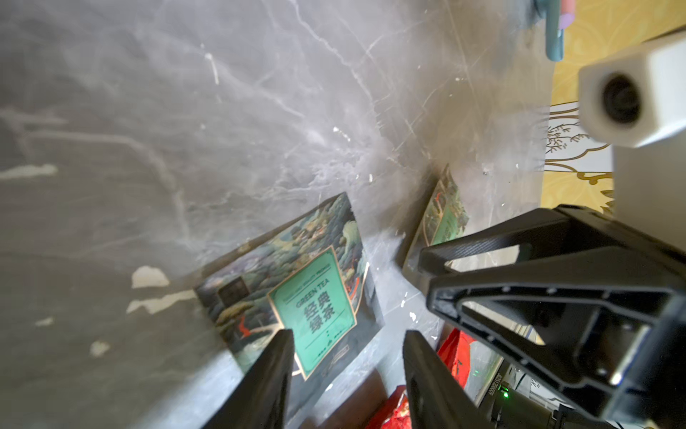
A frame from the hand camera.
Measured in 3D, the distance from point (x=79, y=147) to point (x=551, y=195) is 27 inches.
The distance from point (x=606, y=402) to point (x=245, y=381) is 6 inches.
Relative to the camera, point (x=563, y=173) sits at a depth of 20 inches.
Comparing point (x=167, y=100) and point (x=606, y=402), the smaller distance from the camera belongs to point (x=167, y=100).
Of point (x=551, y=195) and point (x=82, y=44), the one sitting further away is point (x=551, y=195).
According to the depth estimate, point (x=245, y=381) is 3 inches from the camera.
